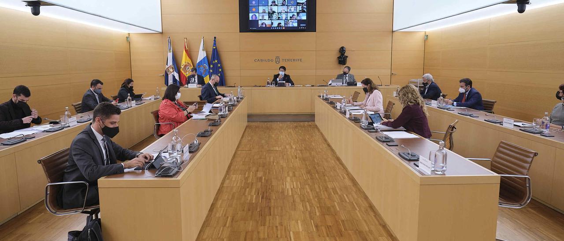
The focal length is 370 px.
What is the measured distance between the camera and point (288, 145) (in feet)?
24.6

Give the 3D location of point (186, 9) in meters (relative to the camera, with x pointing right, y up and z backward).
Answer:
(-2.99, 3.45, -11.52)

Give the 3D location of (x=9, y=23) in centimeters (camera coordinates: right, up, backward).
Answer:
(-499, 178, -676)

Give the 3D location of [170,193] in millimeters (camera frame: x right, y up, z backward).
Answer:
(-820, -538, -2711)

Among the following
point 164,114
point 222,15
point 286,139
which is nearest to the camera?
point 164,114

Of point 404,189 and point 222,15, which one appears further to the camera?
point 222,15

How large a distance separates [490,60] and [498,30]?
0.71 m

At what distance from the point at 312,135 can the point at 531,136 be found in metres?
4.70

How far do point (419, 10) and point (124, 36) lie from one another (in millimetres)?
8787

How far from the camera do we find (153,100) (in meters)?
8.64

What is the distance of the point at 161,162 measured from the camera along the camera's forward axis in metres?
2.97

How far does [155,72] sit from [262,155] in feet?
22.3

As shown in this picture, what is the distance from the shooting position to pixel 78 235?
265 centimetres

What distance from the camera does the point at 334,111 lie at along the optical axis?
6645 mm

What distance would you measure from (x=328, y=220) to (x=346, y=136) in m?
1.84

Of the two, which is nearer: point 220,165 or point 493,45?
point 220,165

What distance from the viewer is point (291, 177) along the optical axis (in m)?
5.36

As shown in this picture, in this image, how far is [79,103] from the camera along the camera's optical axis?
22.9ft

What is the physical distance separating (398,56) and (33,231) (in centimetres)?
1086

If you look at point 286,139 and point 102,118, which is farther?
point 286,139

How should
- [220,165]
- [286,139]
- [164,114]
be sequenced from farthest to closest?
[286,139] > [164,114] > [220,165]

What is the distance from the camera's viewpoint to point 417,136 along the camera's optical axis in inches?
168

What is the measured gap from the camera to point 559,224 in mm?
3740
